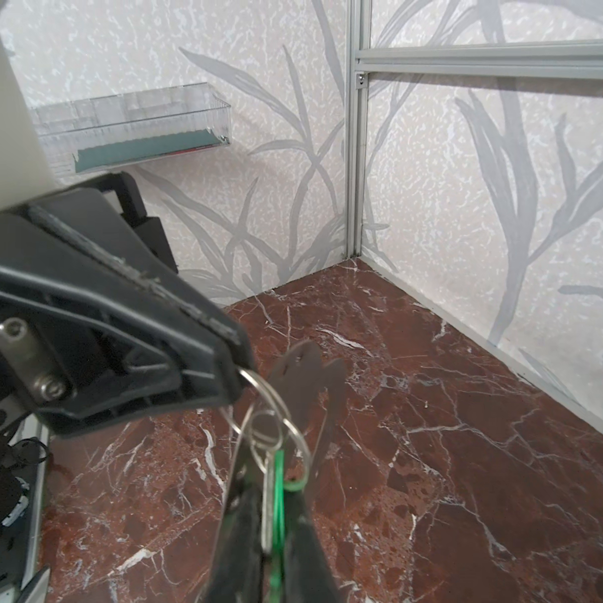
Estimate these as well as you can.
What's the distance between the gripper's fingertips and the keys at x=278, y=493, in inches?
0.6
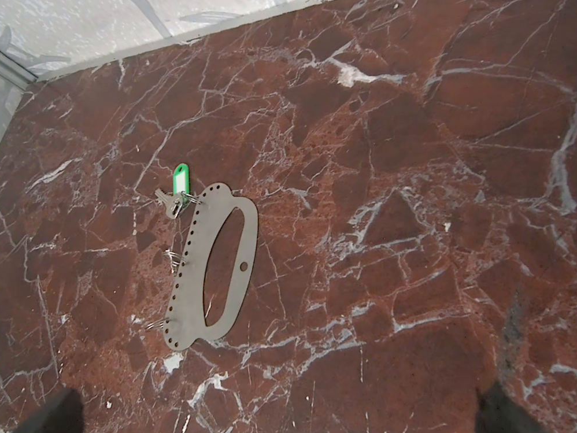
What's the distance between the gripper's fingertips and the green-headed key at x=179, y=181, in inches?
14.0
